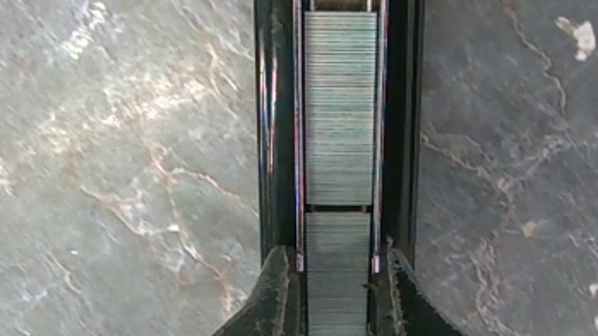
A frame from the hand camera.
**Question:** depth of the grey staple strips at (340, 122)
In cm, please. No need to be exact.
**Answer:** around 12 cm

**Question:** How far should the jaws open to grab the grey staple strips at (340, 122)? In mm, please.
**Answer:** around 12 mm

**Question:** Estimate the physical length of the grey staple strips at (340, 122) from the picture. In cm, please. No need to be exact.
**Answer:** around 4 cm

